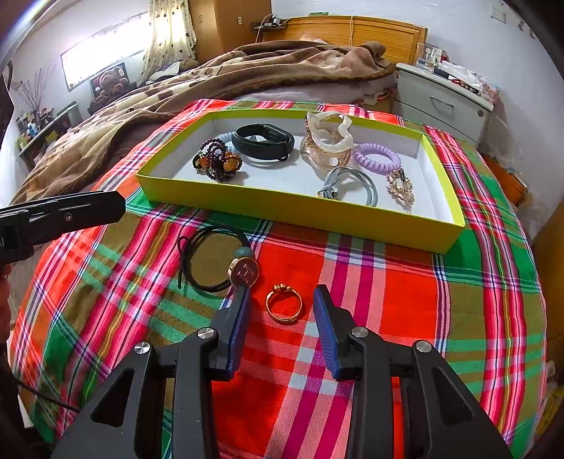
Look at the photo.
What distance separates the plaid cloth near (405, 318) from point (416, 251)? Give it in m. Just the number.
0.053

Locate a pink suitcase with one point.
not in this picture

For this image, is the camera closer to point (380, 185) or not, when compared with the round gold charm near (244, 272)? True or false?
false

